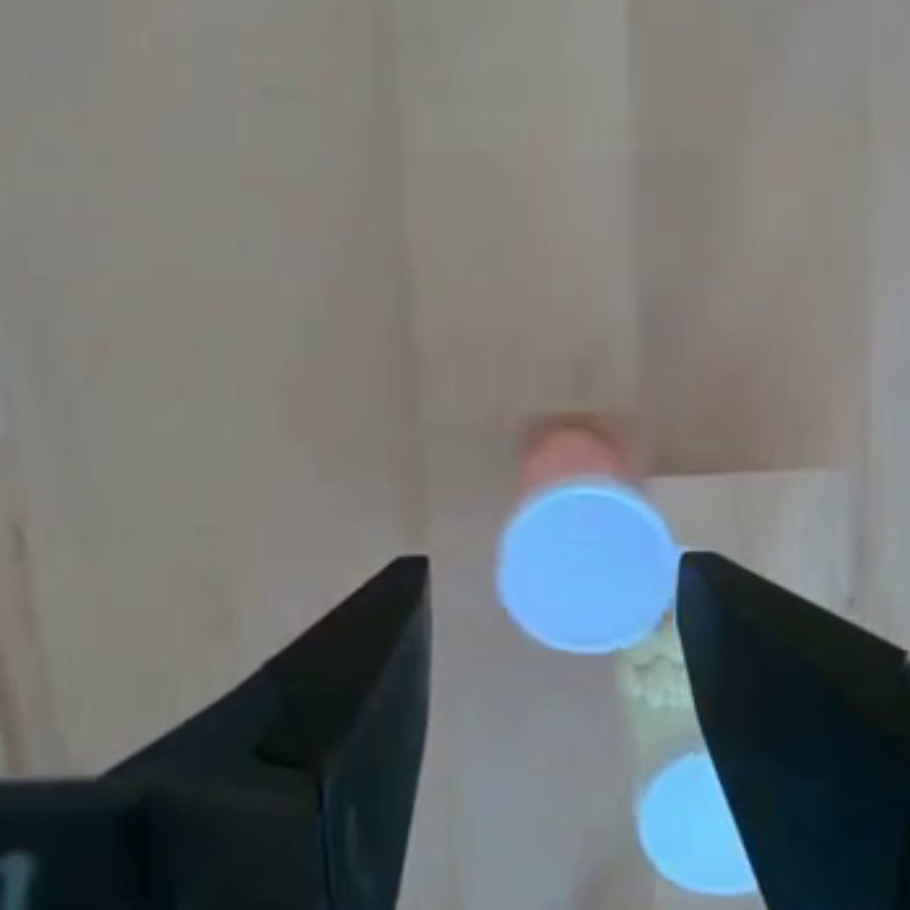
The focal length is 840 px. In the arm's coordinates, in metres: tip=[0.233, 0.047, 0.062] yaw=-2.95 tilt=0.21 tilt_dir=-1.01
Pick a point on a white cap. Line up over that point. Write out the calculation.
White cap: pixel (588, 562)
Spot straight below the gripper: (564, 584)
Error right in the image ≈ 0.003 m
Error up in the image ≈ 0.003 m
Image right, in the arm's axes = (cos(yaw), sin(yaw)) = (cos(-2.95), sin(-2.95)) = (-0.982, -0.190)
Image up, in the arm's axes = (-sin(yaw), cos(yaw)) = (0.190, -0.982)
Move = error right × image right + error up × image up = 0.003 × (-0.982, -0.190) + 0.003 × (0.190, -0.982) = (-0.002, -0.004) m
Goal = tip + move = (0.233, 0.047) + (-0.002, -0.004) = (0.231, 0.043) m
Length of the move = √((-0.002)² + (-0.004)²) = 0.004 m
Lined up already (within 0.02 m)? 0.004 < 0.02, so yes
